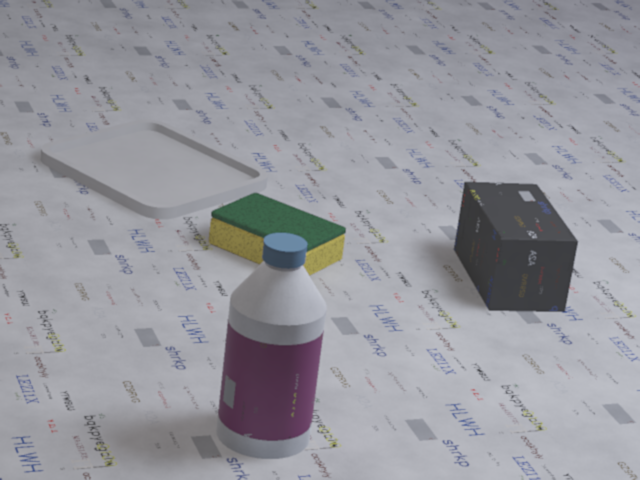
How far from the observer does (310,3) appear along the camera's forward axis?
2.30 m

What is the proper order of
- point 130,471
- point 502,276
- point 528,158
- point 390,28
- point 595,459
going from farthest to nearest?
point 390,28 → point 528,158 → point 502,276 → point 595,459 → point 130,471

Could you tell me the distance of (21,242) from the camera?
1.58 m

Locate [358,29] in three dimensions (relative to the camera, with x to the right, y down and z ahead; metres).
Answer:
(0.046, -0.252, 2.225)

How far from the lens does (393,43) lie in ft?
7.19

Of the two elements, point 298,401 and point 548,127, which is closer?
point 298,401

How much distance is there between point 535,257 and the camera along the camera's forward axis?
5.080ft

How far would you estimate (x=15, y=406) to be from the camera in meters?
1.33

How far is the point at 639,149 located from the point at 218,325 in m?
0.66

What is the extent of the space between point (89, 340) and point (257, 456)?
201 millimetres

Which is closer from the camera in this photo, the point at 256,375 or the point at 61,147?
the point at 256,375

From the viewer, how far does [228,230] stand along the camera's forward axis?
63.03 inches

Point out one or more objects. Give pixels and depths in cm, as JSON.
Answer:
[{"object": "bottle", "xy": [272, 355], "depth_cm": 127.1}]

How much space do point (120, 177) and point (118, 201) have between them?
53 mm

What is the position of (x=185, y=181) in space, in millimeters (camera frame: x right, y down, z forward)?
(-126, -55, 1733)

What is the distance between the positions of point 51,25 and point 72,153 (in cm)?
38.6

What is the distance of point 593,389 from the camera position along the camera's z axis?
1456mm

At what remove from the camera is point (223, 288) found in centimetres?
154.4
